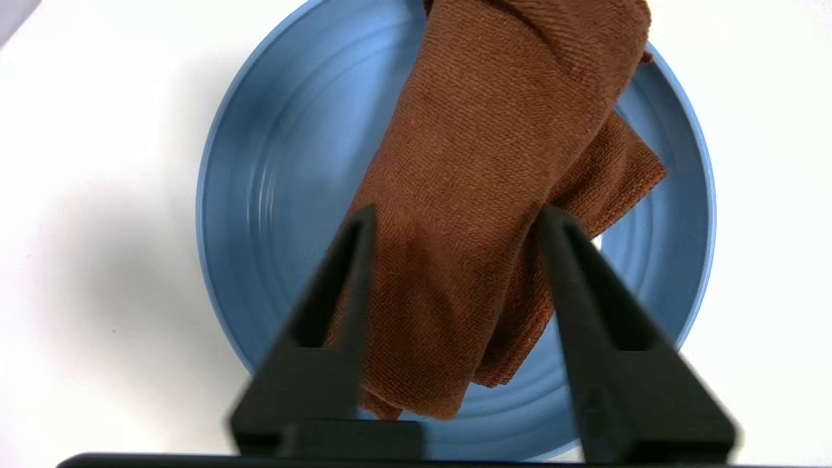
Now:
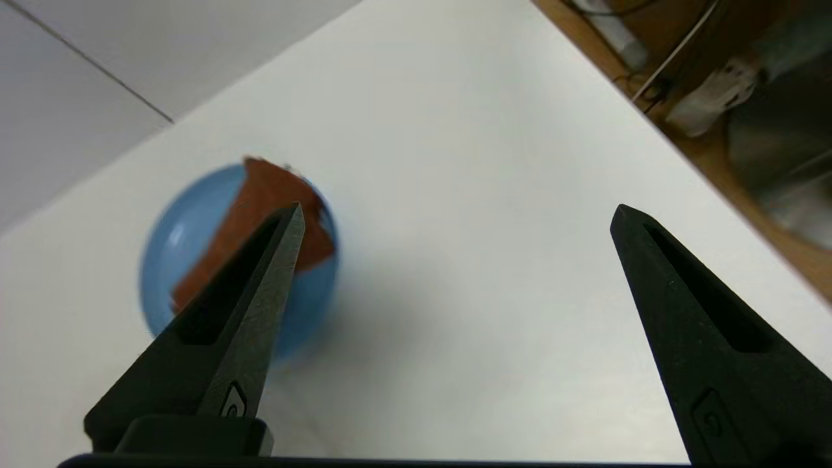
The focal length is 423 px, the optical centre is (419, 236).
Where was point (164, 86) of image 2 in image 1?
out of view
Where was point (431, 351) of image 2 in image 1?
out of view
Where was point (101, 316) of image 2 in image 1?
[157, 344]
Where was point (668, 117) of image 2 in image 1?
out of view
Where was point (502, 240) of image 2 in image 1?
out of view
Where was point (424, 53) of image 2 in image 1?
out of view
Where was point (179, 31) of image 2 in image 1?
out of view
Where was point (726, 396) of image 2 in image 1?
on the gripper
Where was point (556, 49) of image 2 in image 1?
out of view
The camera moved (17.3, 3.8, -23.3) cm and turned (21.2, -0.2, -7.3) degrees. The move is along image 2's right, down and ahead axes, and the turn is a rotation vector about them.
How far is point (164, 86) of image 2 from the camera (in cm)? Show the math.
Same point in image 1: out of view, so can't triangulate
Estimated depth: about 45.0 cm
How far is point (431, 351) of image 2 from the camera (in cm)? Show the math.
Same point in image 1: out of view, so can't triangulate
Estimated depth: about 36.9 cm
